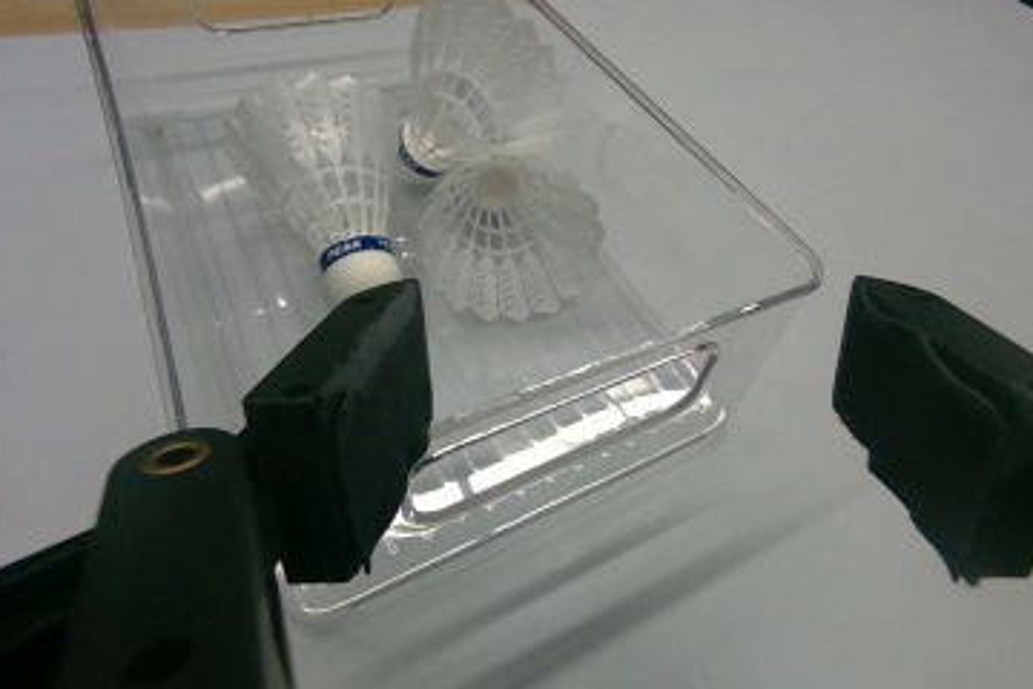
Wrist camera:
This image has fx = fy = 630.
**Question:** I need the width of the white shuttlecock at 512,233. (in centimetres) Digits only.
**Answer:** 7.2

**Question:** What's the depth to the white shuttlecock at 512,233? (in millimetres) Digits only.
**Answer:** 258

